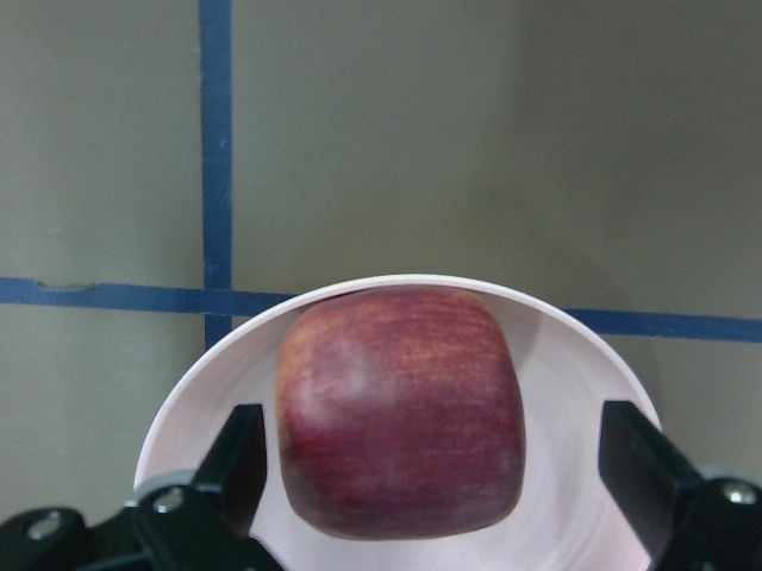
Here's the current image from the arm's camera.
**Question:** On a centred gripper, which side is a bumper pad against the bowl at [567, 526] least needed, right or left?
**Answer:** left

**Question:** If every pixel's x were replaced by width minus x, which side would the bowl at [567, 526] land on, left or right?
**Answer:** left

